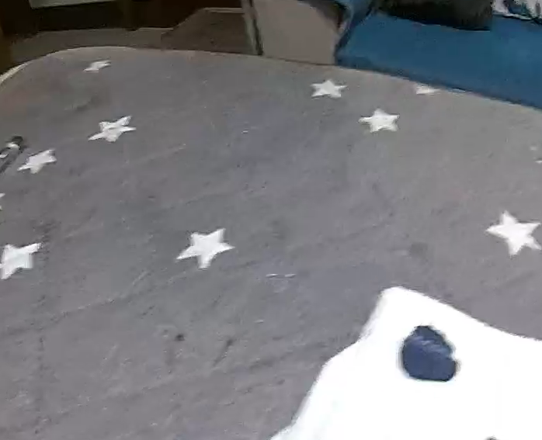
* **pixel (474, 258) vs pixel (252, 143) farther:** Pixel (252, 143).
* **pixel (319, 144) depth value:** 30.0 cm.
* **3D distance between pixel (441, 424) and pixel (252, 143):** 19.1 cm.
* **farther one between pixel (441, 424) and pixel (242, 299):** Pixel (242, 299).
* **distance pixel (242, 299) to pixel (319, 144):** 11.2 cm.
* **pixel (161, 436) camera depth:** 17.8 cm.
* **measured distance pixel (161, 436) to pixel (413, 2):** 118.7 cm.
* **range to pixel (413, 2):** 117.1 cm.
